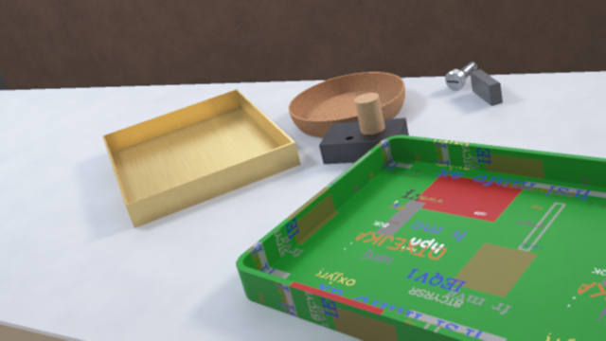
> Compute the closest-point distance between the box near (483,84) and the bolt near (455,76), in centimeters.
1.1
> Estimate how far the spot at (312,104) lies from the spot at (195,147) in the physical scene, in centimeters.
15.1
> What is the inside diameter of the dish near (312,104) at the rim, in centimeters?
13.2
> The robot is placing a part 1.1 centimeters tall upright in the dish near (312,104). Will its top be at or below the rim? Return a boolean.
True
